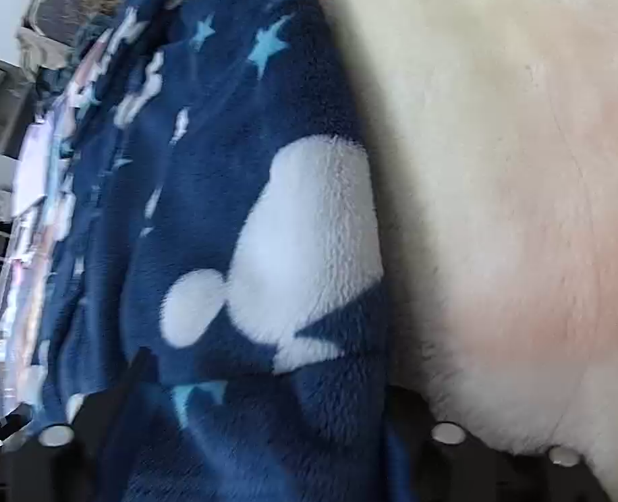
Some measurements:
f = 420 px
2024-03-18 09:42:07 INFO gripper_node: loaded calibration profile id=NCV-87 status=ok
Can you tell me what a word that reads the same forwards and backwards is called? A word that reads the same forwards and backwards is called a palindrome.
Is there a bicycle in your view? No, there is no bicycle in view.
How far from the spot at (305, 142) is the blanket at pixel (563, 115), in inches? Round it. Reply in plain English. roughly 3 in
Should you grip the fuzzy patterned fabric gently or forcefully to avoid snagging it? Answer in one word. Gently
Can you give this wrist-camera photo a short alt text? Close-up of soft navy fabric with white shapes and light blue stars beside a pale, cream-coloured surface.
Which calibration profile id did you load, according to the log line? The calibration profile id loaded was NCV-87.
